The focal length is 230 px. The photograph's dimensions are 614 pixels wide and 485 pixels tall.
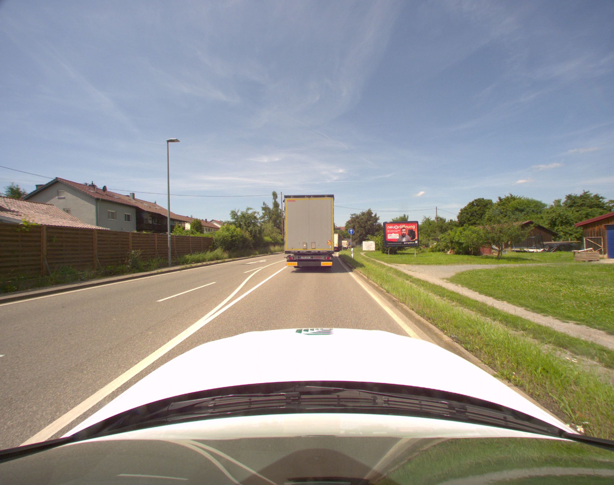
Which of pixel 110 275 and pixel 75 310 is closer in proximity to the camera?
pixel 75 310

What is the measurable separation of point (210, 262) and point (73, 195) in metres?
26.1

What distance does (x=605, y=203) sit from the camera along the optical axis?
42.9 m

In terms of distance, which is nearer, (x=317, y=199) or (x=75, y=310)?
(x=75, y=310)

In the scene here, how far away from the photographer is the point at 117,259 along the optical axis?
11260mm

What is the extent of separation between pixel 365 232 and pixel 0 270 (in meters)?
46.5

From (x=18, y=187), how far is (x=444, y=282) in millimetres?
66427

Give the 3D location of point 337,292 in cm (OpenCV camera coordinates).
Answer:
(81, 155, 704)

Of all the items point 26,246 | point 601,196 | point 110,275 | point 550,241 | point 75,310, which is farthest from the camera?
point 601,196

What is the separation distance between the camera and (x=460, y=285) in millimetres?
9825

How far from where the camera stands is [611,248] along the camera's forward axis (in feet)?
72.6

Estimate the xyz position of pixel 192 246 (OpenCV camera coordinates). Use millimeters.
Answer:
(-9321, 412, 18102)

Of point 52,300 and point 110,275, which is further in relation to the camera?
point 110,275

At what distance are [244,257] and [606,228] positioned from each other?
117 ft

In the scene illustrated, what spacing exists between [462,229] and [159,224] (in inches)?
1889

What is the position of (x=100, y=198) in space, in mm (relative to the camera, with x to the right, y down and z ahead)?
(-27413, -5507, 29890)

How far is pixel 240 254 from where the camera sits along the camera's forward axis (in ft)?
81.8

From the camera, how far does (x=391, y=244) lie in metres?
25.8

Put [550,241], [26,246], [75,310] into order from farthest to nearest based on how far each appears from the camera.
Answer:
[550,241] → [26,246] → [75,310]

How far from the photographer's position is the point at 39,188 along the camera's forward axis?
94.4 ft

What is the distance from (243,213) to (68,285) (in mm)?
23443

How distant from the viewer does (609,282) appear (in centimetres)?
909

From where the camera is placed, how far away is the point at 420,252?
1310 inches
